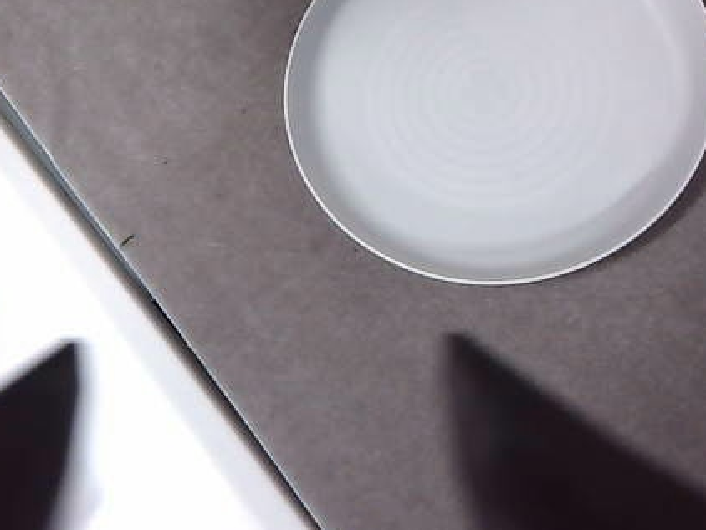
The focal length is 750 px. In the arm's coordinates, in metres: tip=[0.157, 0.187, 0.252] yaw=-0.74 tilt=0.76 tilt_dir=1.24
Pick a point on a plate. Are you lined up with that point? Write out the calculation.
Plate: at (502, 79)
Going straight down, the gripper lands at: (441, 401)
Offset right in the image ~ 0.038 m
Offset up in the image ~ 0.143 m
Image right, in the arm's axes = (cos(yaw), sin(yaw)) = (cos(-0.74), sin(-0.74)) = (0.738, -0.674)
Image up, in the arm's axes = (-sin(yaw), cos(yaw)) = (0.674, 0.738)
Move = offset right * image right + offset up * image up = 0.038 * (0.738, -0.674) + 0.143 * (0.674, 0.738) = (0.124, 0.080) m
Goal = tip + move = (0.157, 0.187) + (0.124, 0.080) = (0.281, 0.267) m
Distance to move = sqrt(0.124**2 + 0.080**2) = 0.148 m
Lined up (within 0.02 m)? 0.148 >= 0.02, so no
